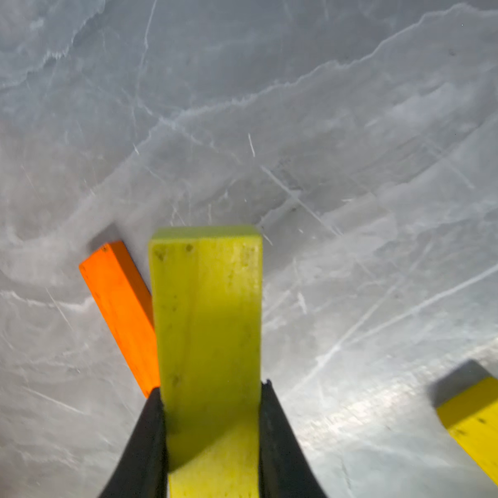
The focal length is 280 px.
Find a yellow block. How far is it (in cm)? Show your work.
Location: (206, 262)
Edge pixels: (158, 362), (259, 362)
Size in the image = 259 − 158 = 101 px
Real size ≈ 2.7 cm
Distance from the camera = focal length × real size ÷ size in the image = 280 × 2.7 ÷ 101 = 7.5 cm
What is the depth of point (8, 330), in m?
0.23
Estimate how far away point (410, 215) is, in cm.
13.2
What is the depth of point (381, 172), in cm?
13.3
